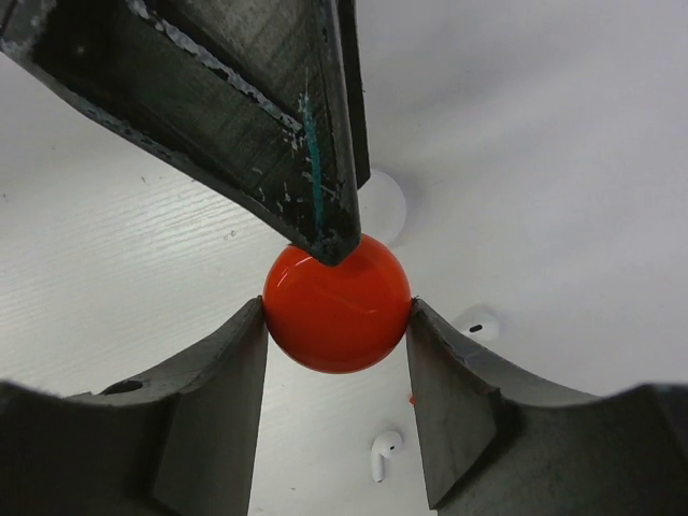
Pixel <146, 216> from pixel <117, 331>, distance in inches? Digits only. 3.0
How far is it from pixel <199, 428> over to pixel <332, 246> in inches? Digits only. 2.1
Judging from the image, how far is pixel <69, 33> from pixel <200, 53> in inches? Digits only. 0.9
Camera distance of pixel <199, 428> in inches? Digits only. 2.9
Let me know the depth of pixel <467, 458>. (Unit: inches) Digits only. 3.1
Looking at this photo, what's the depth of pixel <200, 53> in inches? Digits only. 3.3
